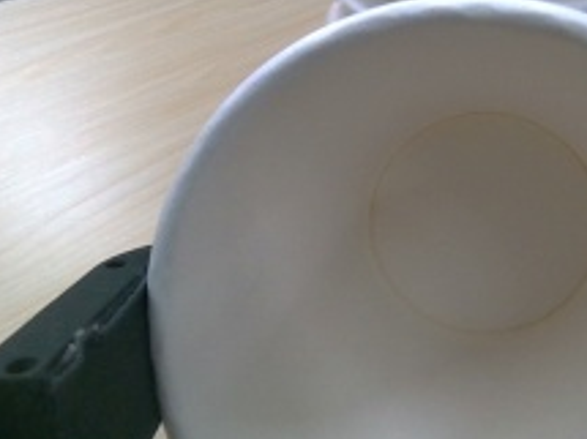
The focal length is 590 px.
Ranking the spot at pixel (389, 385) and the spot at pixel (167, 6) by depth, the farther comes out as the spot at pixel (167, 6).
Seen from the camera, of the spot at pixel (203, 107) and the spot at pixel (550, 434) the further one is the spot at pixel (203, 107).
Straight-line distance, the spot at pixel (550, 434) to the spot at pixel (69, 421): 68mm.
The depth of the spot at pixel (468, 252) is 99mm.
From the look of it, the spot at pixel (69, 421) is 66mm from the camera.
The spot at pixel (498, 44) sits 69mm from the camera.
In the real scene, the spot at pixel (498, 44) and the spot at pixel (167, 6) are separated by 429mm, point to point.
